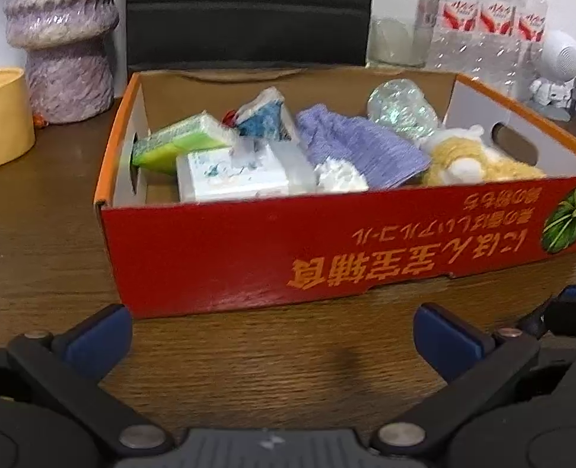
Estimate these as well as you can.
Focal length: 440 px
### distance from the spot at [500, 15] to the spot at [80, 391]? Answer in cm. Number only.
61.8

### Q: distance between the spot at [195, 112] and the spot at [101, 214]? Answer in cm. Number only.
23.0

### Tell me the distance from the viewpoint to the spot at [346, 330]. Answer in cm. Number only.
22.5

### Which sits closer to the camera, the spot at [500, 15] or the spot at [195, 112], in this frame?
spot at [195, 112]

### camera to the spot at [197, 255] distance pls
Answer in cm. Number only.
20.1

